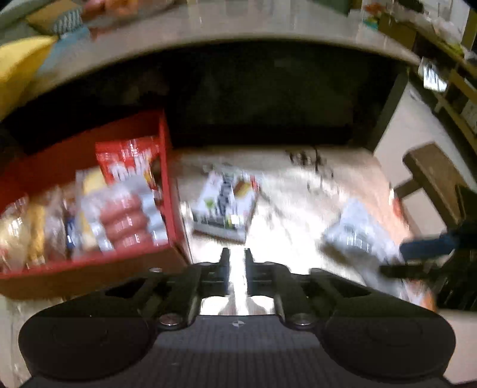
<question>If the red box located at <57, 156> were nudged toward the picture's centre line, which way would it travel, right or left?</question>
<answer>right</answer>
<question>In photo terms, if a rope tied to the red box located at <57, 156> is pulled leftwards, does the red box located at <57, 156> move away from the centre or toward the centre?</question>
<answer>away from the centre</answer>
